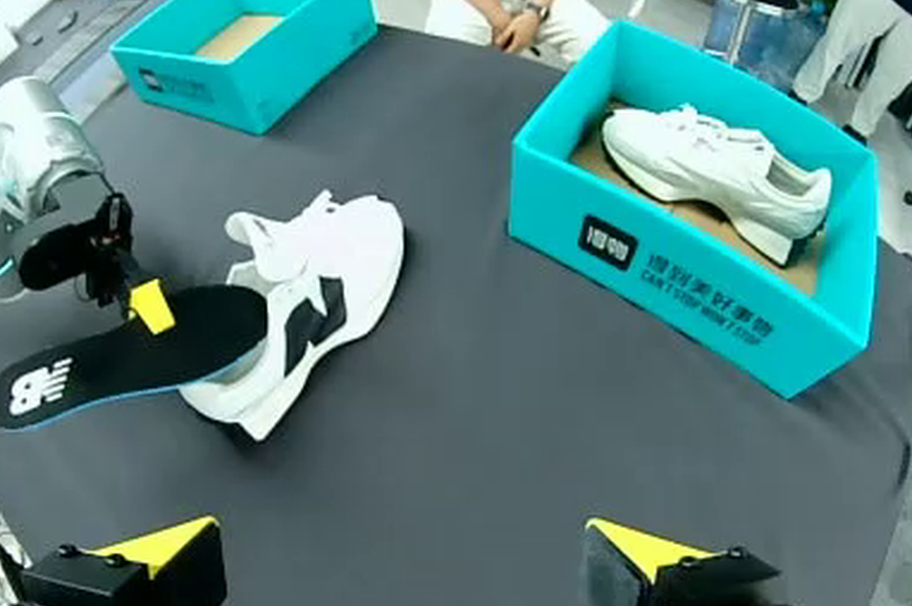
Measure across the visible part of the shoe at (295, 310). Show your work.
Physical span ≈ 25.7 cm
Edges: (259, 440), (328, 194)
Apparent span = √((328 - 259)² + (440 - 194)²) = 255 px
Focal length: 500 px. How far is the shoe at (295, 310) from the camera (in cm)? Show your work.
Distance from the camera = focal length · physical span / apparent span = 500 · 25.7 / 255 = 50.4 cm
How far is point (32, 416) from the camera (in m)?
0.289
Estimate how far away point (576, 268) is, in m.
0.503
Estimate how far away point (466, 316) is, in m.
0.508
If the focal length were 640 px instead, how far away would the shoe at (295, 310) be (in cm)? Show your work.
Distance from the camera = focal length · physical span / apparent span = 640 · 25.7 / 255 = 64.5 cm
